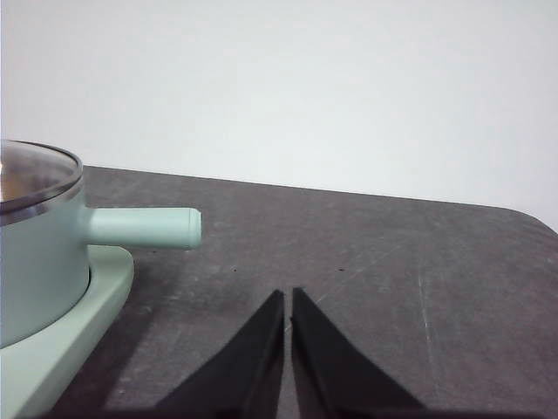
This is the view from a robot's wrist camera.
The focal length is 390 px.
Point (80,252) is at a depth of 28 cm.
In this photo, of point (124,292) and point (230,345), the more distant one is point (124,292).
The estimated depth of point (155,89) from the camera is 70 cm.
The z-distance from the camera to point (532,222) is 70 cm.
In this image, the depth of point (267,191) is roughly 71 cm.
The estimated depth of point (124,337) from the camera is 34 cm.
The distance from point (155,89) to point (532,222) is 71 cm.
The 3D distance between point (124,337) and point (124,292) comes to 4 cm.
